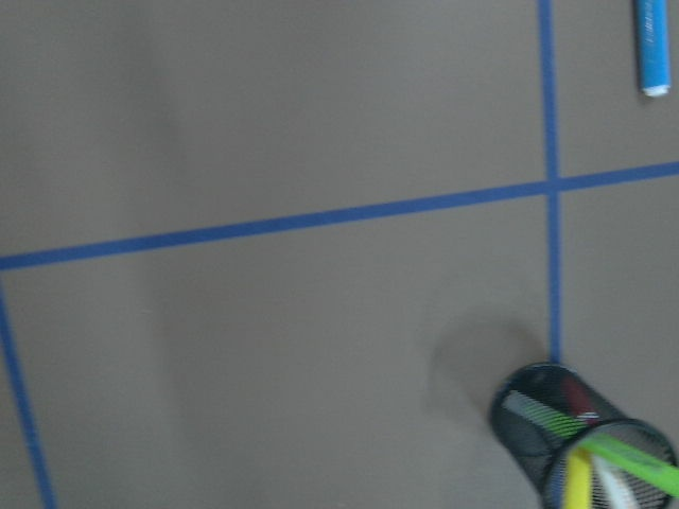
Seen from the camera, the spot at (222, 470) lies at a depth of 383 millimeters.
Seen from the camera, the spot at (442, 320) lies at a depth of 372 millimeters.
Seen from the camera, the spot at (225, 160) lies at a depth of 335 millimeters.
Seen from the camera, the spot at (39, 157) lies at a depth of 324 millimeters.
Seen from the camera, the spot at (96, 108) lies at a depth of 321 millimeters.
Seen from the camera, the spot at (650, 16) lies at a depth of 335 millimeters.
